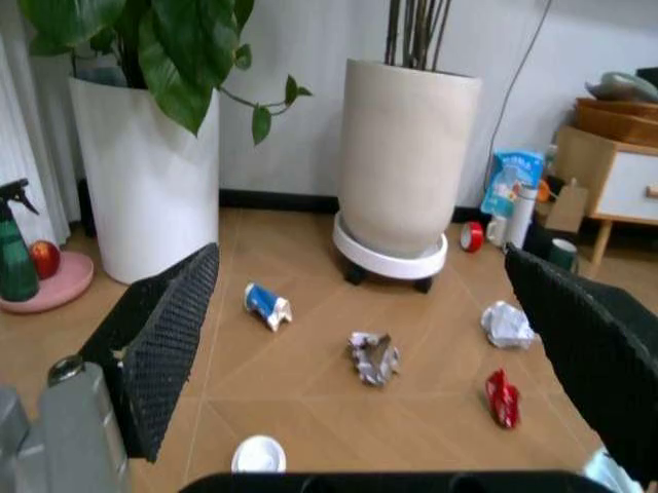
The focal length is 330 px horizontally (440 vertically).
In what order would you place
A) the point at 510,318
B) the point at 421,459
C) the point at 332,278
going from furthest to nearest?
the point at 332,278
the point at 510,318
the point at 421,459

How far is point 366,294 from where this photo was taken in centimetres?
105.2

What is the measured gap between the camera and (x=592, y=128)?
4.494 feet

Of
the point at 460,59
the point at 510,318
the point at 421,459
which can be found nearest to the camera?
the point at 421,459

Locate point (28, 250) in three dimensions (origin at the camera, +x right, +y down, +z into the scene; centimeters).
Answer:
(-77.1, 0.4, 84.6)

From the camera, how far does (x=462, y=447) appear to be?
676mm

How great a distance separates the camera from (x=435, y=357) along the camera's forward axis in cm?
86.6

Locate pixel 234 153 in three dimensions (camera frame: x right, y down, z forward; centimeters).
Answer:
(-37.9, -29.8, 138.3)

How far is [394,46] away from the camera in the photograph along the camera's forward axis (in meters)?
1.066

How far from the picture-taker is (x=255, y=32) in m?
1.247

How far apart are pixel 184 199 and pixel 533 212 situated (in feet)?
4.403

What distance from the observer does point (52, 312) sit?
83.2 centimetres

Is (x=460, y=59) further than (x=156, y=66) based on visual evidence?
Yes

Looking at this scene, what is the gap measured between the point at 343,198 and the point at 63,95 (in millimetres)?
934

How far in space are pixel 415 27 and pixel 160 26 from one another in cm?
67.0

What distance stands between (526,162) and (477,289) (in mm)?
585

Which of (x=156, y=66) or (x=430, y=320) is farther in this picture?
(x=430, y=320)

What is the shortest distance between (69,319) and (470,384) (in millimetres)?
1009

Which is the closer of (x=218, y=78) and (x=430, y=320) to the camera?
(x=218, y=78)

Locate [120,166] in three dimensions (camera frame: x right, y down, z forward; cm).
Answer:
(-52.0, -15.5, 83.1)

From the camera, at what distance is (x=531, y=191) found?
50.47 inches

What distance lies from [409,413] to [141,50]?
836 mm

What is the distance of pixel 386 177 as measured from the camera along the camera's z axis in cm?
93.4
